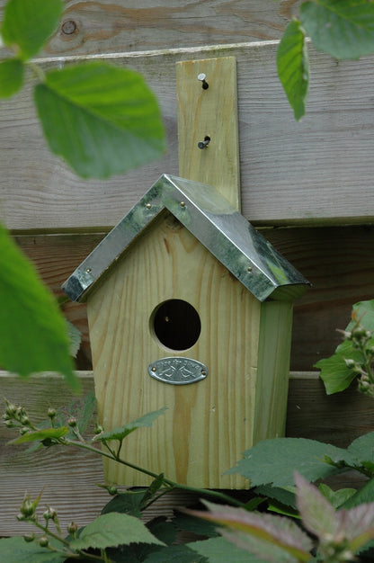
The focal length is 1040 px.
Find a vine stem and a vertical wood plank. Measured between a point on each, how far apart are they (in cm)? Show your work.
Vine stem: at (155, 476), depth ~ 64.5 cm
Vertical wood plank: at (209, 123), depth ~ 73.2 cm
Difference across the image ~ 23.4 cm
Depth difference = 73.2 - 64.5 = 8.7 cm
Distance = sqrt(difference across the image**2 + depth difference**2) = sqrt(23.4**2 + 8.7**2) = 25.0 cm
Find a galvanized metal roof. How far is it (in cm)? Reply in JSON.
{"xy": [206, 230], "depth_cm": 65.2}
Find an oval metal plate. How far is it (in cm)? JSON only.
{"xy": [177, 370], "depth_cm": 67.5}
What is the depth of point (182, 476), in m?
0.681
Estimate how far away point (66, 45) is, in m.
0.881
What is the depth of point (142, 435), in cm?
68.9
